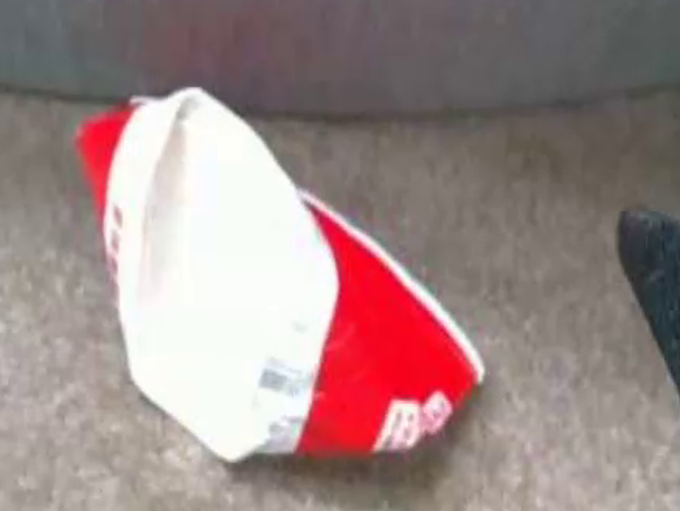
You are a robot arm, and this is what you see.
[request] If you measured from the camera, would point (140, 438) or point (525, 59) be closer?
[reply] point (140, 438)
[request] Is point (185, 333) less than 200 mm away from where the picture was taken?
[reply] no
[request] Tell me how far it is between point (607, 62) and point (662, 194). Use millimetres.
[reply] about 49 mm
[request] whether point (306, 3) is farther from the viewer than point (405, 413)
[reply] yes
